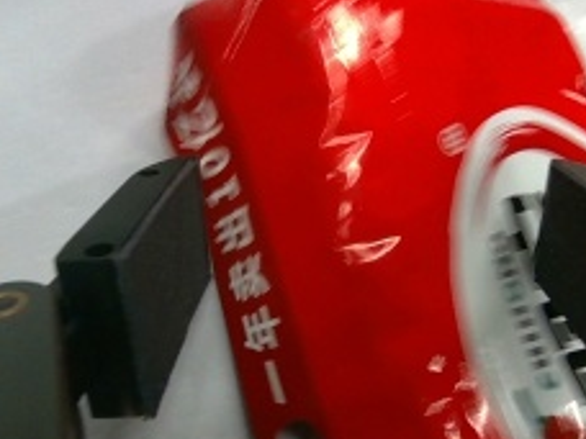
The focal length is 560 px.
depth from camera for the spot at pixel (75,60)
114 millimeters
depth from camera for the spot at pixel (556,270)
95 millimeters
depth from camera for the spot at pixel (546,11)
128 millimeters
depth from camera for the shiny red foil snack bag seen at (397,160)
104 millimeters
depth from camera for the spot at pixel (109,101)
114 millimeters
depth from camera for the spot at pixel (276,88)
103 millimeters
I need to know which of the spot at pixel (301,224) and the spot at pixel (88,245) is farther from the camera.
the spot at pixel (301,224)
